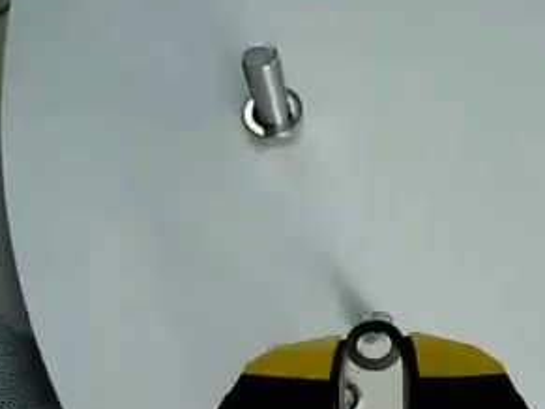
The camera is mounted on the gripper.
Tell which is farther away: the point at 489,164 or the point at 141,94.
Of the pair the point at 489,164 and the point at 141,94, the one farther out is the point at 141,94.
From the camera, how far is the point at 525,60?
The point at 525,60 has a depth from the camera of 0.232 meters.
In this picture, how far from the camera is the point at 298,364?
In camera coordinates, the point at 298,364 has a depth of 0.093 meters.
